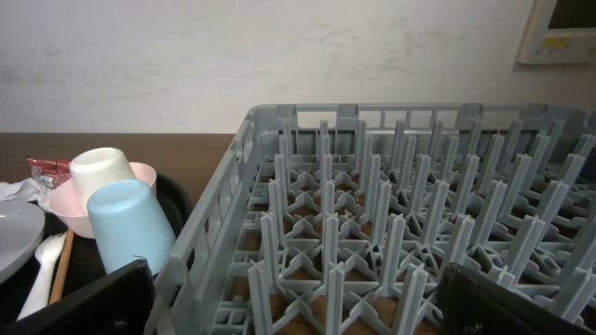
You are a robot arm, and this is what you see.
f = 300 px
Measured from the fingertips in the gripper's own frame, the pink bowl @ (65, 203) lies 0.281 m to the left, 0.121 m down and 0.239 m forward.
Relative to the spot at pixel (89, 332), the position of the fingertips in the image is higher.
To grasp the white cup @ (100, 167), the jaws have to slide left.
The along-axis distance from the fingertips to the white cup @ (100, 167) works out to 0.241 m.
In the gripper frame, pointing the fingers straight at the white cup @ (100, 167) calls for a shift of 0.227 m to the left and 0.073 m down.
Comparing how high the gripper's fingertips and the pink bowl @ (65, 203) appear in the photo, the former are lower.
